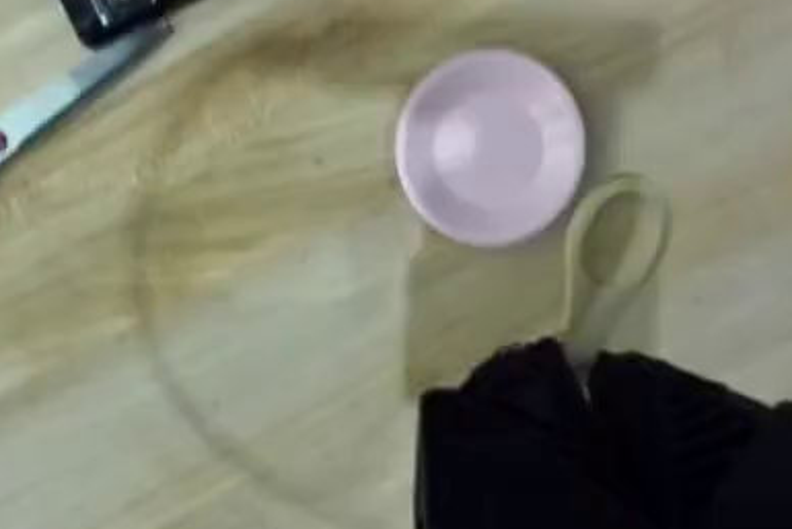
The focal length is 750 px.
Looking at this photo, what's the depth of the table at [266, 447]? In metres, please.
~0.348m
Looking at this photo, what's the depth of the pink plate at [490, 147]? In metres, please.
~0.319m
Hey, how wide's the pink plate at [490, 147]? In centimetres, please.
~7.9cm
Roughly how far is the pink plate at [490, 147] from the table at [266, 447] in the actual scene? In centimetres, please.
~16.9cm
